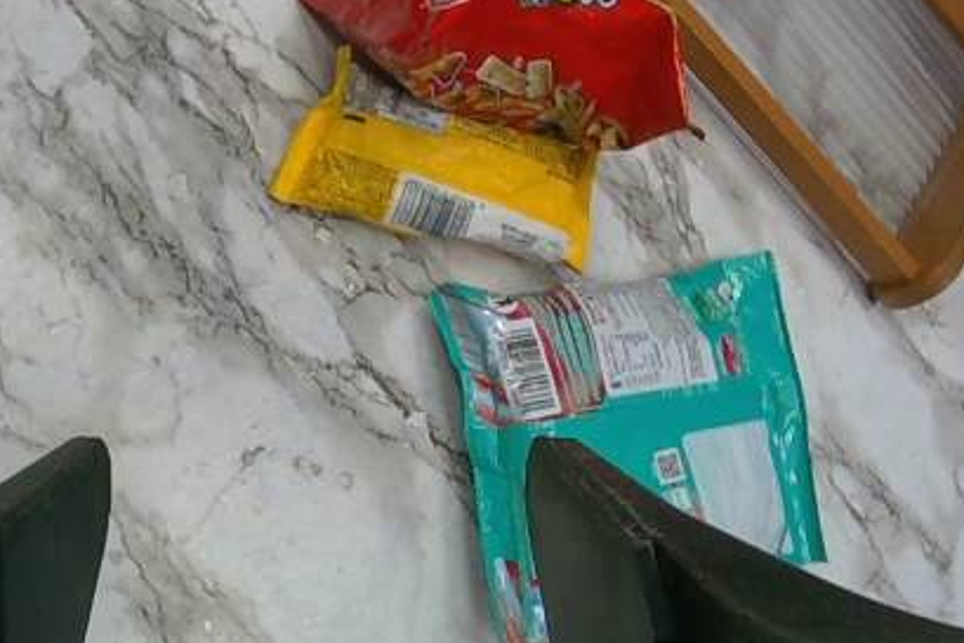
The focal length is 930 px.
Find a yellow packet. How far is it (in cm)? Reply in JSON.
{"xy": [380, 156], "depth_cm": 34.0}
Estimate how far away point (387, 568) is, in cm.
33.4
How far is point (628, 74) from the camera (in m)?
0.321
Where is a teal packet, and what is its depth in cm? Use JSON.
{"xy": [668, 370], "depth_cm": 35.7}
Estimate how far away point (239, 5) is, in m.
0.357
